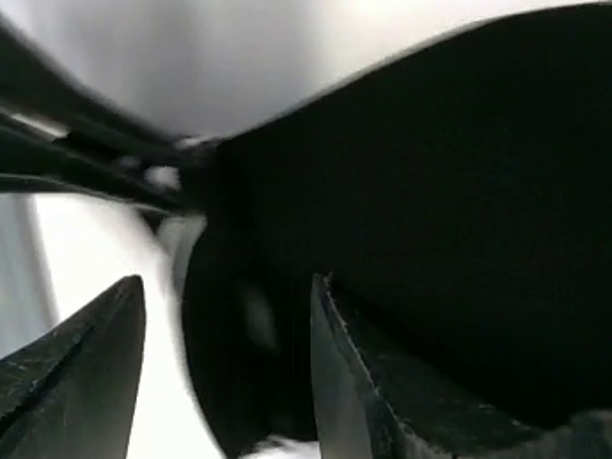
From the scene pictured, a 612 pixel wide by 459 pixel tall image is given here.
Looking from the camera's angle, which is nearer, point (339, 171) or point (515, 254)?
point (515, 254)

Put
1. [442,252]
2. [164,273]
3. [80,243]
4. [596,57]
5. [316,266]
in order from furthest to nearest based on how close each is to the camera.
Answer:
[80,243] → [164,273] → [316,266] → [442,252] → [596,57]

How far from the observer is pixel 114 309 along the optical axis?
0.122 m

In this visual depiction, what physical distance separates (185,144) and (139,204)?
20mm

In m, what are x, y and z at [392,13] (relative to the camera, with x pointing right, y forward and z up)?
(0.016, 0.131, 0.041)

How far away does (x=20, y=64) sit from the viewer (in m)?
0.129

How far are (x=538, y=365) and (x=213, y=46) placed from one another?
0.327 feet

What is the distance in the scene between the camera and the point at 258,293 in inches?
6.39

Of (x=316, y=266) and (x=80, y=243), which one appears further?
(x=80, y=243)

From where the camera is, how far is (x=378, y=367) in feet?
0.318

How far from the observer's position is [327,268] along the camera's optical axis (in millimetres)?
148

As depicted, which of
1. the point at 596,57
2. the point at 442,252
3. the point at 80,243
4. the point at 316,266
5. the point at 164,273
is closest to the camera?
the point at 596,57

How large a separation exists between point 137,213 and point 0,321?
117 millimetres

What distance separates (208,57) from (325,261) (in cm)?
5.8

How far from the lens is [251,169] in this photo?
0.516 feet

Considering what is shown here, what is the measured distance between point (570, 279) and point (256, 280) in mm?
72

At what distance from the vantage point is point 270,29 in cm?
15.1

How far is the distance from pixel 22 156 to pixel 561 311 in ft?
0.333

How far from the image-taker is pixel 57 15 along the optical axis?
203 mm

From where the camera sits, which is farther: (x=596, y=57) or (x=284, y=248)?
(x=284, y=248)

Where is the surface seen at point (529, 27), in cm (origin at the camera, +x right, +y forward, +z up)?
(3.5, 11.1, 3.2)

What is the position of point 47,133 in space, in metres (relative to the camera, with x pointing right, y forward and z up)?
(-0.053, 0.138, 0.020)

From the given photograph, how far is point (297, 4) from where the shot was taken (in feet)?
0.475
